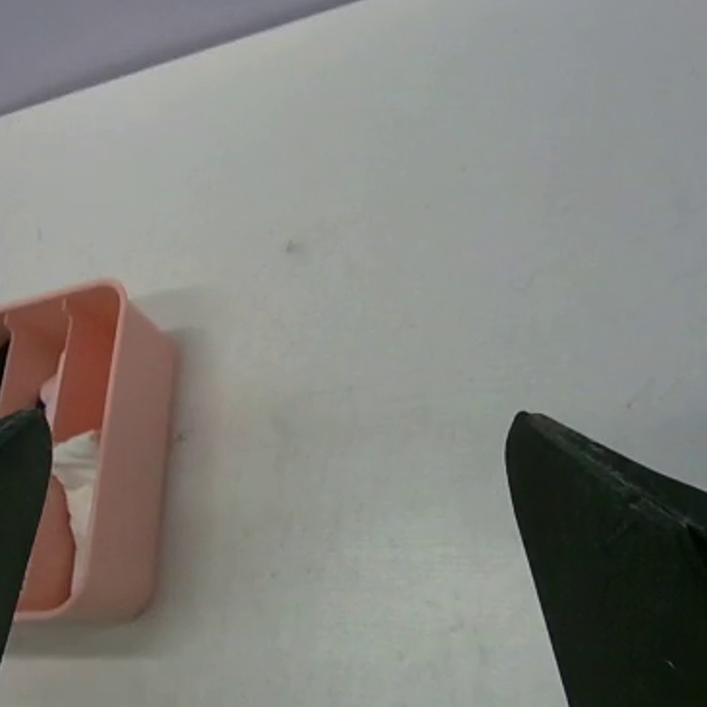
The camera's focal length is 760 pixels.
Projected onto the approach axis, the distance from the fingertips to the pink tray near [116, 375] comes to 22 centimetres.
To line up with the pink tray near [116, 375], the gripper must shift left.
